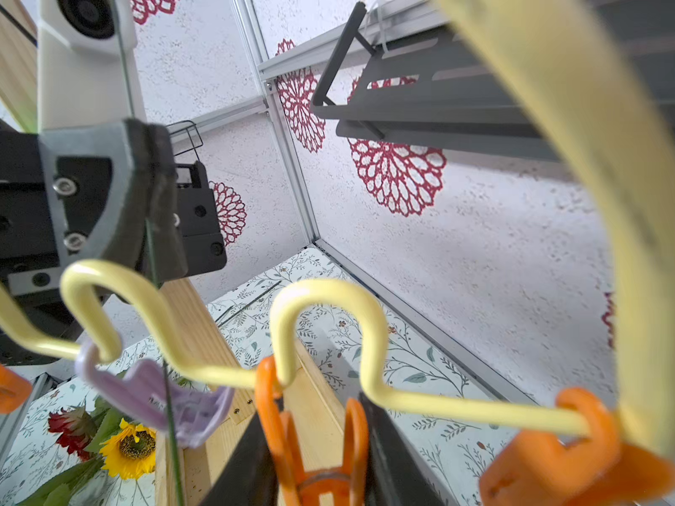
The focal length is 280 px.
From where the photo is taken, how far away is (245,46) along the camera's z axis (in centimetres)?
61.5

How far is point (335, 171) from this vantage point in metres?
0.592

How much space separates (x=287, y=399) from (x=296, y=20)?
0.582 metres

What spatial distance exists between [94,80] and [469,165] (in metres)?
0.333

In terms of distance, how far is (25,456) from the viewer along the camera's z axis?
1.553 feet

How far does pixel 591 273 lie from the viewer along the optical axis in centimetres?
27.4

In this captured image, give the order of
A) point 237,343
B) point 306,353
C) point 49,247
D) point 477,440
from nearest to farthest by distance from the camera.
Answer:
1. point 49,247
2. point 477,440
3. point 306,353
4. point 237,343

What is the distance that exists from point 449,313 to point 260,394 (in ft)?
1.512

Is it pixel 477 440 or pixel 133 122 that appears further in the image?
pixel 477 440

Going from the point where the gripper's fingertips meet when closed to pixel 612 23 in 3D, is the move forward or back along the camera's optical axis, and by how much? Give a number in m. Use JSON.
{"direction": "forward", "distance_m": 0.056}

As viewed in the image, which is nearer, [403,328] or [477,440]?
[477,440]

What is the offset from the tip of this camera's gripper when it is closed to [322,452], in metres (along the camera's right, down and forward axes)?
(-0.016, 0.195, 0.278)

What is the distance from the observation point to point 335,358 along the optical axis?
49.2 centimetres

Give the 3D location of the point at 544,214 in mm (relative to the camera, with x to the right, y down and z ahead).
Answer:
(197, -34, 284)

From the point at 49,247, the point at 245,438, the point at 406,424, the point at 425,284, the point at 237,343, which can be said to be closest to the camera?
the point at 245,438

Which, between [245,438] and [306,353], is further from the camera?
[306,353]

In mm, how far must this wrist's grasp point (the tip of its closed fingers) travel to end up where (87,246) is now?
102

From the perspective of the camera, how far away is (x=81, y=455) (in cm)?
41.7

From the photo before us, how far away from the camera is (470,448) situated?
1.147 ft

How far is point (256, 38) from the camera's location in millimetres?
600

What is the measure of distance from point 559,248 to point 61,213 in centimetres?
37.1

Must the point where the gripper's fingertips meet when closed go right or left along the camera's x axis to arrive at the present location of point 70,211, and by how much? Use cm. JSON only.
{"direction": "left", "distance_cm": 10.3}

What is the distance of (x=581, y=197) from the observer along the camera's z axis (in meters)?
0.252

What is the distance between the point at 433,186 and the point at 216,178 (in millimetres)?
530

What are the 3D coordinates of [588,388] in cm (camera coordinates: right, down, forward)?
(27.1, 13.8, 32.9)

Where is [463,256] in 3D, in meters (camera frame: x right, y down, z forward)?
(0.169, 0.004, 0.397)

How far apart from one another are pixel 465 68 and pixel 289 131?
1.811 ft
